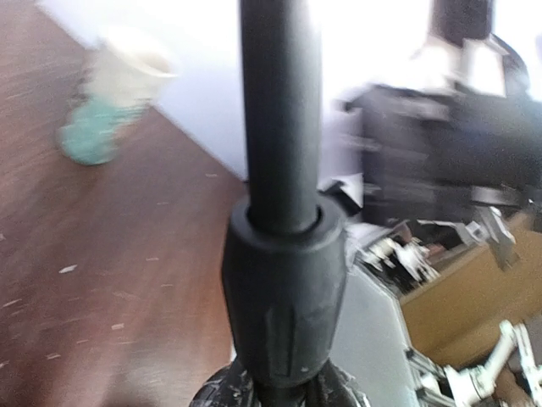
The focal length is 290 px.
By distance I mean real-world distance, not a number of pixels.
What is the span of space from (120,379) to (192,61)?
21.11 inches

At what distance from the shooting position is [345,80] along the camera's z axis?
0.51 metres

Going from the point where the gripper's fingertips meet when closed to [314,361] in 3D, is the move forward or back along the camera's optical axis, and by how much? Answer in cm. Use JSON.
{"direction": "back", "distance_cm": 3.0}

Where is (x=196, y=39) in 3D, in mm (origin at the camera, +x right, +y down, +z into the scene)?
(-160, -335, 471)

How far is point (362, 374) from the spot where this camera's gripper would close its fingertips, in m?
0.42

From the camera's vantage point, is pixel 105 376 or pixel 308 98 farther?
pixel 105 376

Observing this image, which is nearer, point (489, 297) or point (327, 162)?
point (327, 162)

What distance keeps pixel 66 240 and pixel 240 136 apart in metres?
0.43

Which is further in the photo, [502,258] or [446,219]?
[502,258]

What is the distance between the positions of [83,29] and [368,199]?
26.97 inches

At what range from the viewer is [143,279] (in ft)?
0.82

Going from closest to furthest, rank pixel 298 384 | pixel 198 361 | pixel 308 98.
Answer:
1. pixel 308 98
2. pixel 298 384
3. pixel 198 361

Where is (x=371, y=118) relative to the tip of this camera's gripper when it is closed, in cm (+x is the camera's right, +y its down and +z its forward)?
(3.9, -9.3, 2.0)

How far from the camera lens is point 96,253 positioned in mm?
225

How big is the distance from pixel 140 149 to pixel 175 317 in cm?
24.2

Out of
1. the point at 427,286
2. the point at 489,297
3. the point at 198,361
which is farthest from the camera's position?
the point at 427,286

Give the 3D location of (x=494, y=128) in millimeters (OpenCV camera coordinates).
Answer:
(111, -43, 113)

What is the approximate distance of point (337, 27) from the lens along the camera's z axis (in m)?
0.45

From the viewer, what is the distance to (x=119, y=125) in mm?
255

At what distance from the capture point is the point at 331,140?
57.2cm

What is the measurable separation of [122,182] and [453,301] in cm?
289.3

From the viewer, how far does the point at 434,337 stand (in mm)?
2236

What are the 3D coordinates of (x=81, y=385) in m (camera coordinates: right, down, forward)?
(-0.141, 0.124, 0.145)

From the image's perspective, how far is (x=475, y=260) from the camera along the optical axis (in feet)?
7.73

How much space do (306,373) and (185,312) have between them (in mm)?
232

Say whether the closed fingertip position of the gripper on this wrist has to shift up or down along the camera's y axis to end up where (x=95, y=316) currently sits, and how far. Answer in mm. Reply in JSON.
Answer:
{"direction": "down", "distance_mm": 32}

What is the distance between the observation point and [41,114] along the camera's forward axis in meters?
0.25
